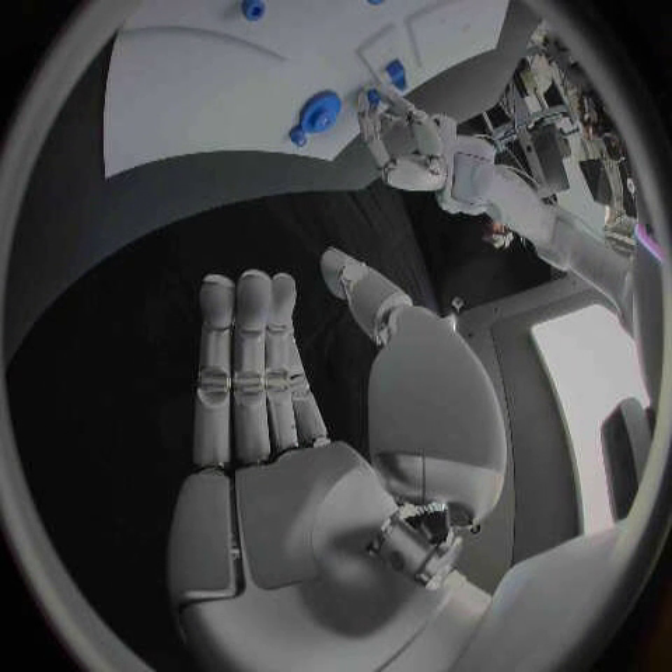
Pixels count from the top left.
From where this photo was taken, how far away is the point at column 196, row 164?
0.153 metres.
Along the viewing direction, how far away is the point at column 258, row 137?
0.181 metres.
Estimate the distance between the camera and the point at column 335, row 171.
0.431 metres.
